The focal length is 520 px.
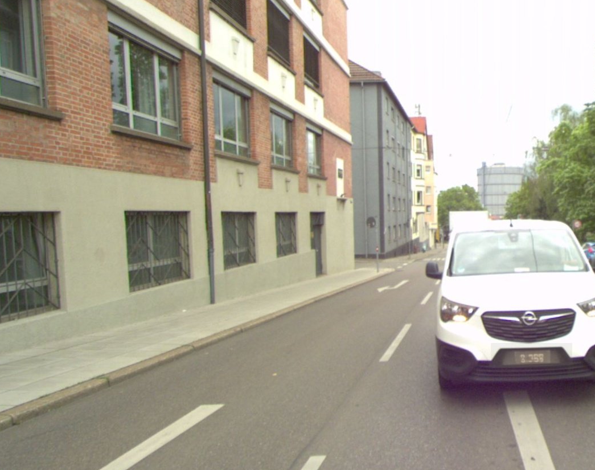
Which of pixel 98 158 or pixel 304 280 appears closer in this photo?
pixel 98 158

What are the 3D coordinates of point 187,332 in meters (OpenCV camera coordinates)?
(-1.83, 1.83, 10.82)

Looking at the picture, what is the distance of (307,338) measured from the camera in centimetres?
988

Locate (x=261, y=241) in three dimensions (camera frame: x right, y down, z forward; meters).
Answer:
(-0.88, 0.23, 17.34)

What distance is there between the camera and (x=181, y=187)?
43.0 ft

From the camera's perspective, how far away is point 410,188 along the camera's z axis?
55.2 metres

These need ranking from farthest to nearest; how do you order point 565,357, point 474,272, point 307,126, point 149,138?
point 307,126 → point 149,138 → point 474,272 → point 565,357

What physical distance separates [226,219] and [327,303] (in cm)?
358

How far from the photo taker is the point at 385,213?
40.3m

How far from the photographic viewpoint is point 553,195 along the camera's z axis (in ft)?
172

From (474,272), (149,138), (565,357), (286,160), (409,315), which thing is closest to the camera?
(565,357)

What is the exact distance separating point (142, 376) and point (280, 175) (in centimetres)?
1202

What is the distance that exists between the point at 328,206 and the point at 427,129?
54.7m

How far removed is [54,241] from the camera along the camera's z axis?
9812mm

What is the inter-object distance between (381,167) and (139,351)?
3287cm

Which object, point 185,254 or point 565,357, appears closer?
point 565,357

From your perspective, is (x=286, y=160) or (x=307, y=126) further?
(x=307, y=126)

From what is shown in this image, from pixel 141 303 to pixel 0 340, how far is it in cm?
306

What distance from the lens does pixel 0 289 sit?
9033mm

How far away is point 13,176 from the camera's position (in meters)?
9.12

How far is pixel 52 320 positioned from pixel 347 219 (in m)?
19.2

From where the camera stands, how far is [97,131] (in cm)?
1080

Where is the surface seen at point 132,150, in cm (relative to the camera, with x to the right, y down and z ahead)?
(-289, -163, 1163)
